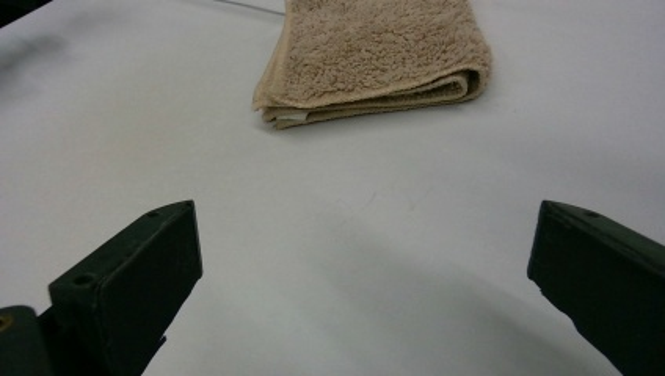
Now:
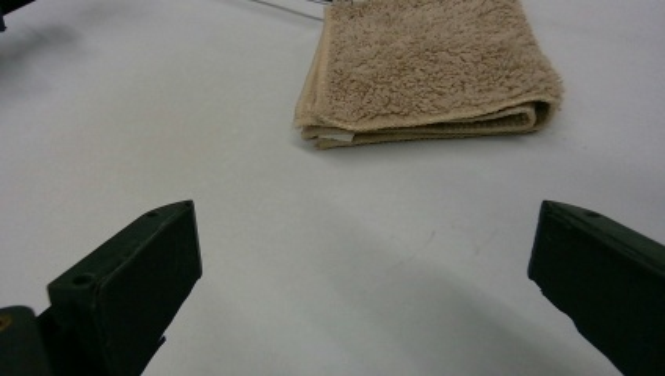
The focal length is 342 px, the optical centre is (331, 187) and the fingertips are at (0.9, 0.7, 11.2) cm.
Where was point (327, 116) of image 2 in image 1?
[279, 97]
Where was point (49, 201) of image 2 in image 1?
[38, 195]
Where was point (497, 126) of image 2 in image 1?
[435, 96]
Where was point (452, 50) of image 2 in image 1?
[396, 31]
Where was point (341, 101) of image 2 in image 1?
[295, 83]
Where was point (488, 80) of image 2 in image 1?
[427, 55]
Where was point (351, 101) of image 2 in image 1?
[303, 83]
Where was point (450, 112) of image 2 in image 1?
[390, 85]
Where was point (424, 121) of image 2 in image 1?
[366, 95]
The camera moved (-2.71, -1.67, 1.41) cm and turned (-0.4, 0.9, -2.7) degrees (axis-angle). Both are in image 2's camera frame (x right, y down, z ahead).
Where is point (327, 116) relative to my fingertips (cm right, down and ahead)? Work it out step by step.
Same point in image 1: (279, 97)
Lens distortion: small
Without the rotation = (279, 97) rotated by (0.4, -0.9, 2.7) degrees = (278, 92)
Parallax in x = 278 - 327 = -49 px
Pixels from centre = 278 - 331 = -53 px
Depth = (focal length · move right - pixels from centre · move ahead) / parallax = (342 · (-2.71) - (-53) · 1.41) / (-49) = (-926.82 - (-74.73)) / (-49) = -852.09 / (-49) = 17.4 cm
Right of the camera = (x - centre x) · depth / focal length = (327 - 331) · 17.4 / 342 = -0.2 cm
Down from the camera = (y - centre y) · depth / focal length = (116 - 187) · 17.4 / 342 = -3.6 cm
Offset = (right, down, depth) - fingertips = (-0.2, -3.6, 17.4) - (0.9, 0.7, 11.2) = (-1.1, -4.3, 6.2) cm
Is that point where the fingertips would close? no
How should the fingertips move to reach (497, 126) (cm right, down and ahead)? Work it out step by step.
Same point in image 1: (435, 96)
Lens distortion: small
Without the rotation = (435, 96) rotated by (0.4, -0.9, 2.7) degrees = (434, 99)
Parallax in x = 434 - 497 = -63 px
Pixels from centre = 434 - 331 = 103 px
Depth = (focal length · move right - pixels from centre · move ahead) / parallax = (342 · (-2.71) - 103 · 1.41) / (-63) = (-926.82 - 145.23) / (-63) = -1072.05 / (-63) = 17.0 cm
Right of the camera = (x - centre x) · depth / focal length = (497 - 331) · 17.0 / 342 = 8.3 cm
Down from the camera = (y - centre y) · depth / focal length = (126 - 187) · 17.0 / 342 = -3.0 cm
Offset = (right, down, depth) - fingertips = (8.3, -3.0, 17.0) - (0.9, 0.7, 11.2) = (7.4, -3.7, 5.8) cm
Is that point where the fingertips would close? no
